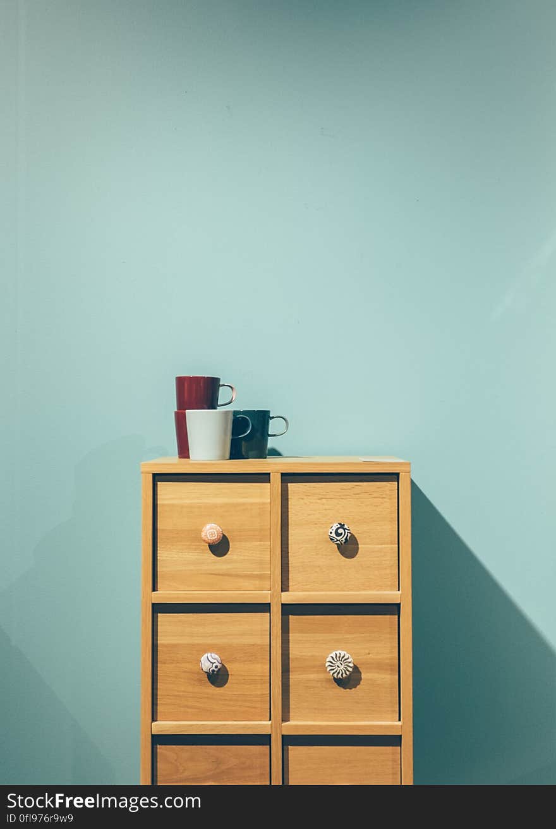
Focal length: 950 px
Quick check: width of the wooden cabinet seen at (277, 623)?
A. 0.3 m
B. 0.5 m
B
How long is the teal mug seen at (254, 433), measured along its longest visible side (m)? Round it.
0.1 m
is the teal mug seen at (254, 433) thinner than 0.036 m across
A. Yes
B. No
B
